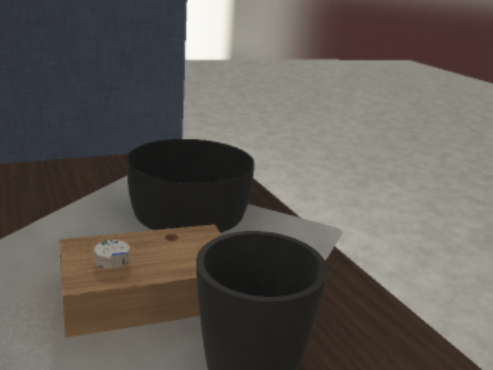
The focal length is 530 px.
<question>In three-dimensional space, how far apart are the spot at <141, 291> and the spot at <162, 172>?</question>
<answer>10 inches</answer>
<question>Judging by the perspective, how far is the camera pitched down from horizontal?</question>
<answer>23°</answer>
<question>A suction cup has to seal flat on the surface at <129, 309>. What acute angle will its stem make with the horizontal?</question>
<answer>0°</answer>
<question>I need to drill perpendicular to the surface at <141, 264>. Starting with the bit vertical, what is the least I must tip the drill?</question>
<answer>0°</answer>
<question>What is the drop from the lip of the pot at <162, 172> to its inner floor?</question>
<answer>2 inches</answer>
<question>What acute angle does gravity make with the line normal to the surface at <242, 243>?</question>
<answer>86°</answer>
